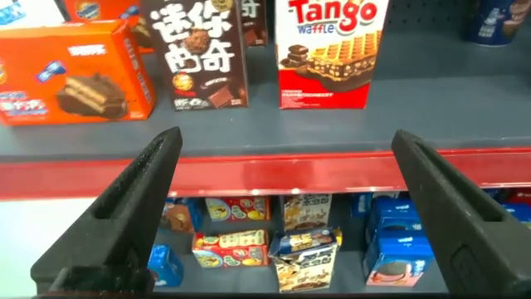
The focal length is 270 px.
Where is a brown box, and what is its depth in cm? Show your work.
Pixel: (204, 54)
Opposite edges: (156, 55), (244, 51)
Span in pixels = √((244 − 156)² + (55 − 51)²) = 88 px
Actual span ≈ 8.9 cm
Distance = focal length × actual span / span in pixels = 270 × 8.9 / 88 = 27.3 cm
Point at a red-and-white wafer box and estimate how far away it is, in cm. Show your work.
Pixel: (328, 54)
Opposite edges: (276, 54), (377, 54)
Span in pixels = 377 − 276 = 101 px
Actual span ≈ 9.6 cm
Distance = focal length × actual span / span in pixels = 270 × 9.6 / 101 = 25.7 cm
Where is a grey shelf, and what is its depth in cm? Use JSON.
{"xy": [431, 108], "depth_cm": 28.8}
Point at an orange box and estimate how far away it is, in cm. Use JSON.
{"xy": [70, 74], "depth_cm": 26.2}
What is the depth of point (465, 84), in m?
0.322
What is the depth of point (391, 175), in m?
0.254
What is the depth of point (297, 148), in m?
0.258
